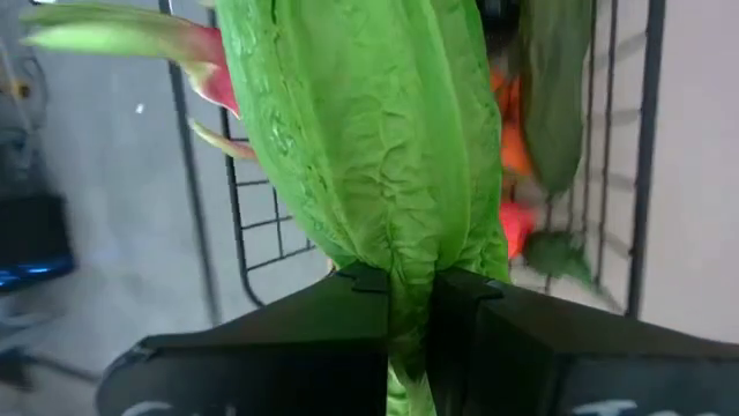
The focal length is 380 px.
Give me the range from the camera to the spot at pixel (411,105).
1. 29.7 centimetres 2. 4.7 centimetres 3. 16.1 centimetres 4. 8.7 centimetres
4.
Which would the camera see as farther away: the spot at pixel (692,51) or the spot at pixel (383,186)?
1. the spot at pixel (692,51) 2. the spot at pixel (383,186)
1.
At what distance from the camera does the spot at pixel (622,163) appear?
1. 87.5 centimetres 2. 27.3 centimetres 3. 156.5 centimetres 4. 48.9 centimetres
2.
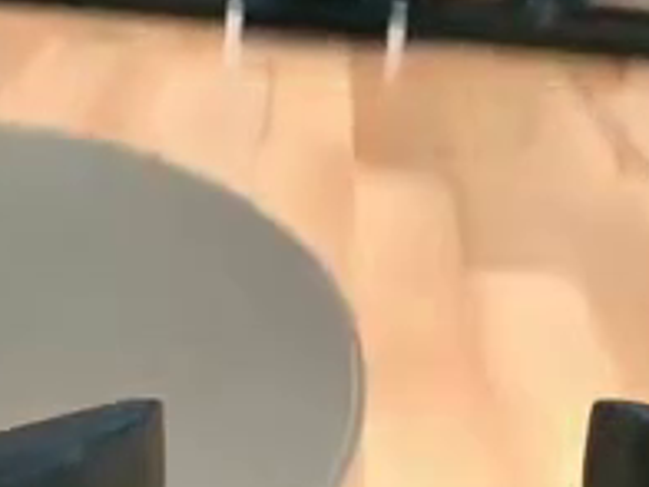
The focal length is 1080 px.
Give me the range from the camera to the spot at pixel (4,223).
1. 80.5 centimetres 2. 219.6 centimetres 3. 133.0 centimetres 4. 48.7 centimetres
4.
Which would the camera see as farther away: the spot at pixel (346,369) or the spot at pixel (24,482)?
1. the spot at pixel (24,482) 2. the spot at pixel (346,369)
2.
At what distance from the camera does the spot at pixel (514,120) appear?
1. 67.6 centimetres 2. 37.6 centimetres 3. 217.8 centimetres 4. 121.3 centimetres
1.
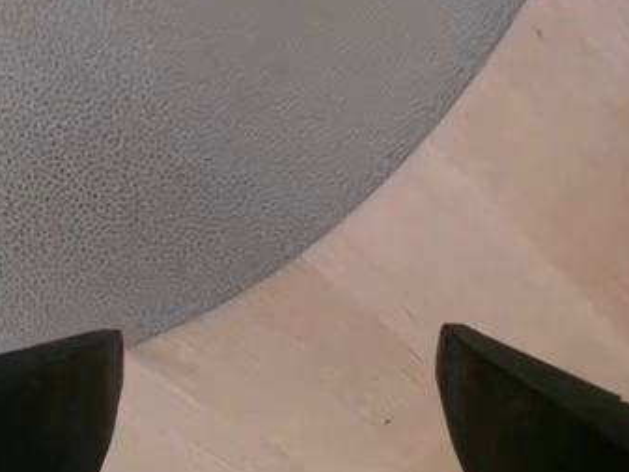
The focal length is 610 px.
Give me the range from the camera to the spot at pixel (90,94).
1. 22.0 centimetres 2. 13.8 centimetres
2.
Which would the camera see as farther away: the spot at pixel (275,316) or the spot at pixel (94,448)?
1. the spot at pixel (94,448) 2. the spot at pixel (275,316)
2.
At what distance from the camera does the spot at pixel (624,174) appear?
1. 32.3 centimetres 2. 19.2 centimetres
2.
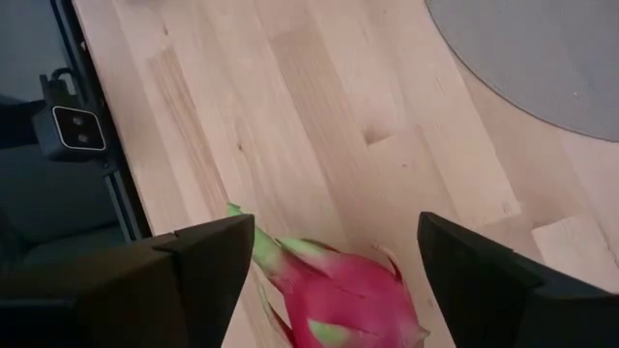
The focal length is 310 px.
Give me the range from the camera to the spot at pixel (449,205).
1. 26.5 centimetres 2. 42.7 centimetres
1.
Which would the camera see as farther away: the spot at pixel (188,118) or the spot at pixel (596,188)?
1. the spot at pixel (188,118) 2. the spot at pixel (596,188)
1.
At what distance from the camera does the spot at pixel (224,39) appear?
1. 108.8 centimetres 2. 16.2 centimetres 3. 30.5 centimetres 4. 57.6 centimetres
3.
